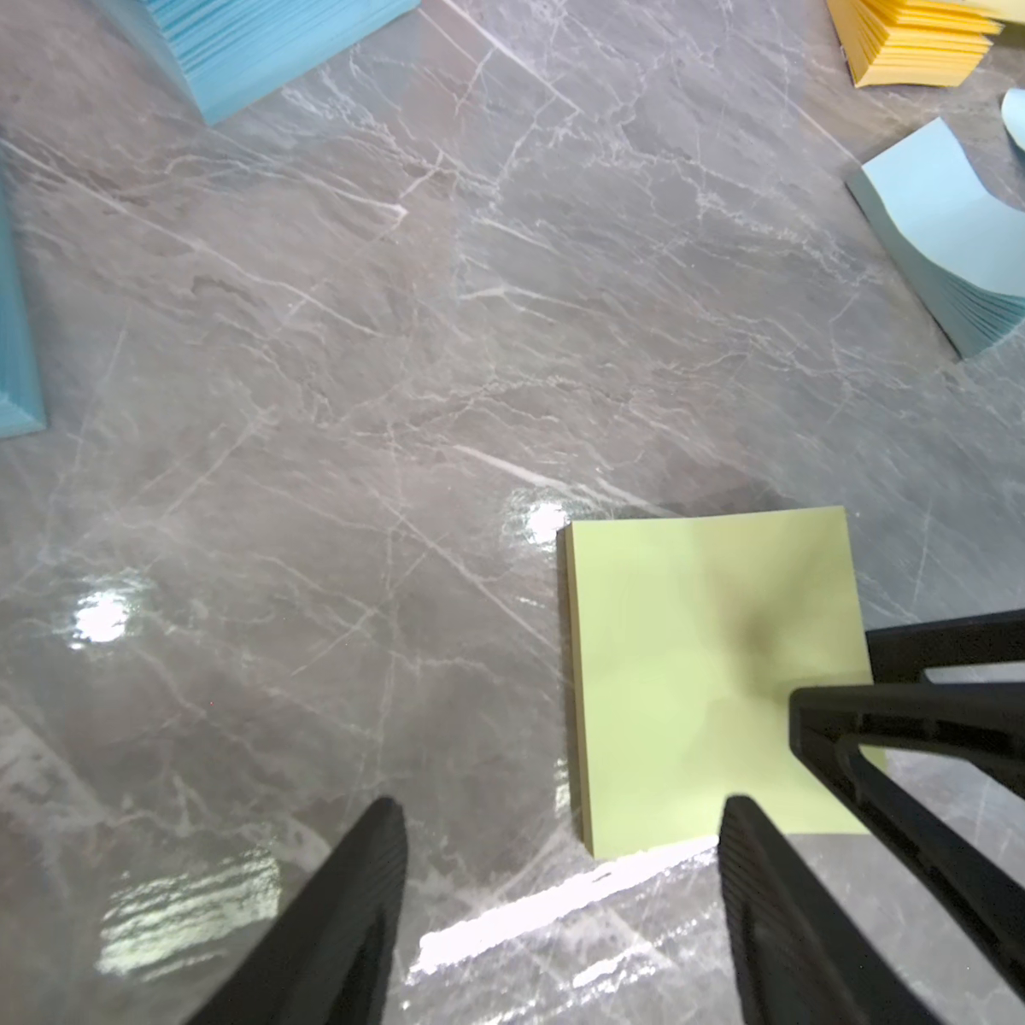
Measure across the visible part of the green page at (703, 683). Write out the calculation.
Real size ≈ 7.9 cm
Opposite edges: (575, 691), (871, 673)
Size in the image = √((871 − 575)² + (691 − 673)²) = 297 px
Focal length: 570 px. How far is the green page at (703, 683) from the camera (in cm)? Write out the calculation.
Depth = focal length × real size / size in the image = 570 × 7.9 / 297 = 15.2 cm
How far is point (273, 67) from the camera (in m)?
0.155
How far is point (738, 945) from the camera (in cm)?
9.2
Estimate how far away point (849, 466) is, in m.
0.190
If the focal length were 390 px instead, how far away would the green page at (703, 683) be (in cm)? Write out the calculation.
Depth = focal length × real size / size in the image = 390 × 7.9 / 297 = 10.4 cm
